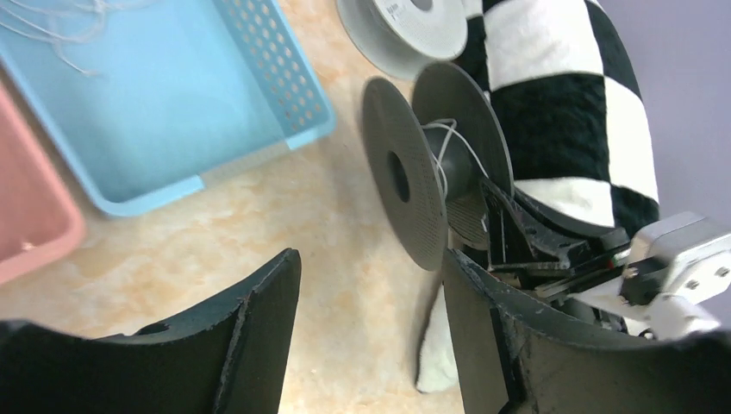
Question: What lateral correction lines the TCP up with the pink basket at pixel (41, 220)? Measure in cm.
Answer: Left by 24.2 cm

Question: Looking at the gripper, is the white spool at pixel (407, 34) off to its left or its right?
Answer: Right

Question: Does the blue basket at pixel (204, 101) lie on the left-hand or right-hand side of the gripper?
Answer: Left

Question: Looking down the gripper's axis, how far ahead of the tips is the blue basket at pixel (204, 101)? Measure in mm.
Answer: 236 mm

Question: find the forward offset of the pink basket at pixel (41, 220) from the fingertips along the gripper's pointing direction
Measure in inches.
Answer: 3.3 in

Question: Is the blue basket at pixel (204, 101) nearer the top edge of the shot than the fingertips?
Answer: Yes

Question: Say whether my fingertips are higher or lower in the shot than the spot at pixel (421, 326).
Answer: Higher

